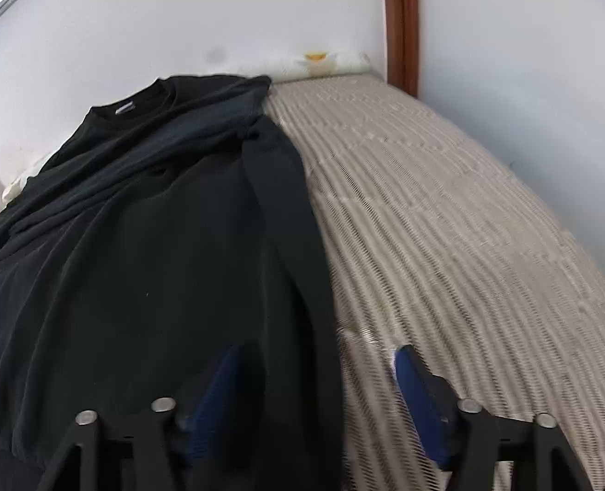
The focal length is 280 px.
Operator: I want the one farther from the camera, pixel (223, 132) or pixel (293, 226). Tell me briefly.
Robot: Looks like pixel (223, 132).
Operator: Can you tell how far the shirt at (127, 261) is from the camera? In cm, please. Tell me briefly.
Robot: Around 16.7 centimeters.
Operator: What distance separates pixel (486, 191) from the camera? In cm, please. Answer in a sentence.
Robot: It's roughly 20.7 centimeters from the lens.
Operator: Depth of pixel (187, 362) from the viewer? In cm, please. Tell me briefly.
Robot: Around 11.8 centimeters.
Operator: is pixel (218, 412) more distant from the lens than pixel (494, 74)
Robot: no
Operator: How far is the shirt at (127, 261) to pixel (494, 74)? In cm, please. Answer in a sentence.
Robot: They're about 48.5 centimeters apart.
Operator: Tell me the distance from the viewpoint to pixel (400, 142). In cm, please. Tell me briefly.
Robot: Estimated at 26.8 centimeters.
